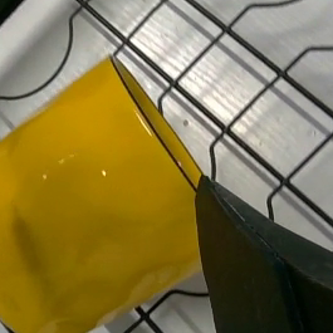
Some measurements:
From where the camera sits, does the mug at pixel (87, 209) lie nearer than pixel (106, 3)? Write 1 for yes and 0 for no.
1
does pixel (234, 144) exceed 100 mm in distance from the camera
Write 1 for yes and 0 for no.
1
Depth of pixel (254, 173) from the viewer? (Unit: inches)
about 10.2 in
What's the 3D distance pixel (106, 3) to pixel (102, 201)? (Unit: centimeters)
about 16.8 cm
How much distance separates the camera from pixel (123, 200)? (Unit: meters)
about 0.160 m
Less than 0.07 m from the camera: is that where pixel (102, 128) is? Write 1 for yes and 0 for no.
0
